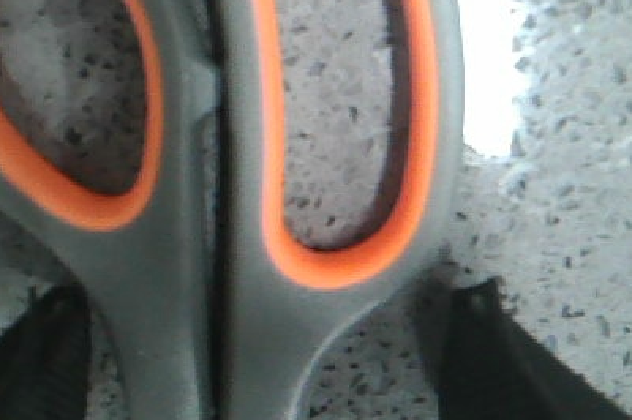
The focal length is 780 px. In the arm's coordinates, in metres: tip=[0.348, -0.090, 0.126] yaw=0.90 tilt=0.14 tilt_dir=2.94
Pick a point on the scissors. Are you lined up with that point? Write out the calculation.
Scissors: at (214, 387)
Where the gripper would land: (270, 345)
Error right in the image ≈ -0.008 m
Error up in the image ≈ -0.009 m
Image right, in the arm's axes = (cos(yaw), sin(yaw)) = (cos(0.90), sin(0.90)) = (0.622, 0.783)
Image up, in the arm's axes = (-sin(yaw), cos(yaw)) = (-0.783, 0.622)
Move = error right × image right + error up × image up = -0.008 × (0.622, 0.783) + (-0.009) × (-0.783, 0.622) = (0.002, -0.012) m
New position = tip + move = (0.348, -0.090) + (0.002, -0.012) = (0.350, -0.102) m
Distance to move = √(0.002² + (-0.012)²) = 0.012 m
Lined up (within 0.02 m)? 0.012 < 0.02, so yes
